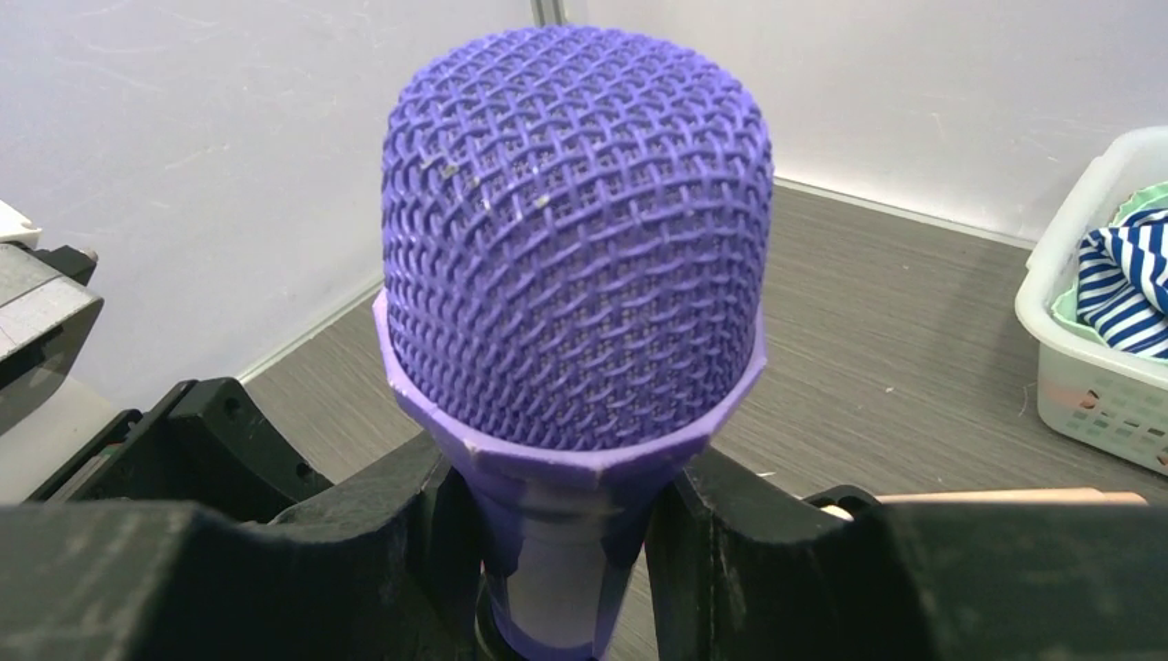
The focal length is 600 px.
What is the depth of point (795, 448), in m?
0.389
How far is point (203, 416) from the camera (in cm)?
17.2
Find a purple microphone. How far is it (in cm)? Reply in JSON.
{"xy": [577, 161], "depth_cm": 6.4}
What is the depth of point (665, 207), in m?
0.065
